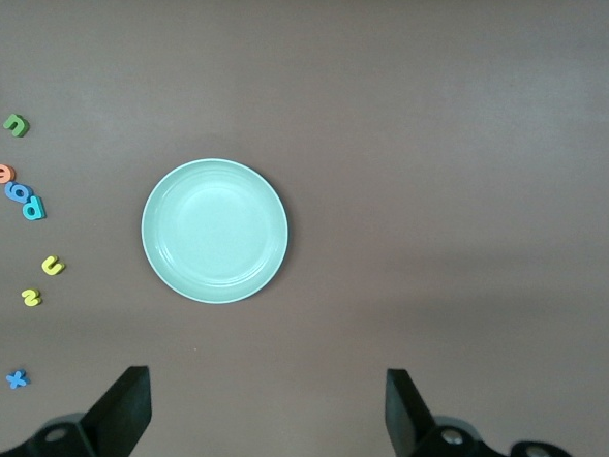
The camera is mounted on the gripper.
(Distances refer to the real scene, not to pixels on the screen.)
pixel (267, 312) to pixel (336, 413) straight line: 0.192 m
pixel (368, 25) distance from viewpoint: 0.531 m
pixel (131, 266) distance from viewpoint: 0.572 m
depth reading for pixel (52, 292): 0.575 m
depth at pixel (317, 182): 0.560 m
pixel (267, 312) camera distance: 0.585 m
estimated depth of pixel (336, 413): 0.610 m
